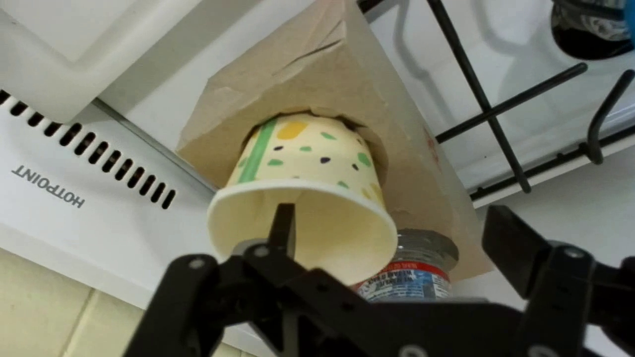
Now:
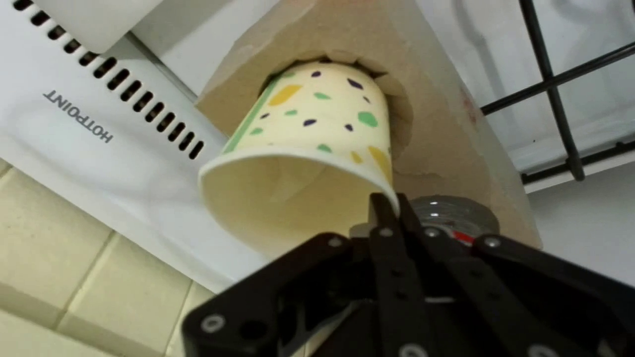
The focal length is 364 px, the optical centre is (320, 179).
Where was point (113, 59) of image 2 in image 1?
[78, 125]
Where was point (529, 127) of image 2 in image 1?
[479, 145]
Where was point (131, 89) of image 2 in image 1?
[99, 150]
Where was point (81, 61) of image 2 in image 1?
[46, 132]
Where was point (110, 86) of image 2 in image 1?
[77, 151]
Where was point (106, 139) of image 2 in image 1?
[78, 204]
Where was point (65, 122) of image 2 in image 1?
[35, 194]
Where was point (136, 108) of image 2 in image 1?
[104, 168]
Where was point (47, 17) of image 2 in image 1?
[8, 95]
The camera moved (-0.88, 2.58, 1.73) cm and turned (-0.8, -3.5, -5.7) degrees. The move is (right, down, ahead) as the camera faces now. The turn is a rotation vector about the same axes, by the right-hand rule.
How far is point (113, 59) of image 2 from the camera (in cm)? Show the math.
Match in image 1: (78, 125)
Lens distortion: small
Corrected for the turn = (78, 125) rotated by (0.8, 3.5, 5.7) degrees = (115, 100)
Parallax in y = 100 - 59 = 41 px
Pixels from centre = 100 - 179 = -79 px
Depth = (focal length * move down - pixels from centre * move ahead) / parallax = (364 * 2.58 - (-79) * 1.73) / 41 = (939.12 - (-136.67)) / 41 = 1075.79 / 41 = 26.2 cm
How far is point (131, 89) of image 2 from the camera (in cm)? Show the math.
Match in image 1: (99, 150)
Lens distortion: small
Corrected for the turn = (99, 150) rotated by (0.8, 3.5, 5.7) degrees = (132, 126)
Parallax in y = 126 - 89 = 37 px
Pixels from centre = 126 - 179 = -53 px
Depth = (focal length * move down - pixels from centre * move ahead) / parallax = (364 * 2.58 - (-53) * 1.73) / 37 = (939.12 - (-91.69)) / 37 = 1030.81 / 37 = 27.9 cm
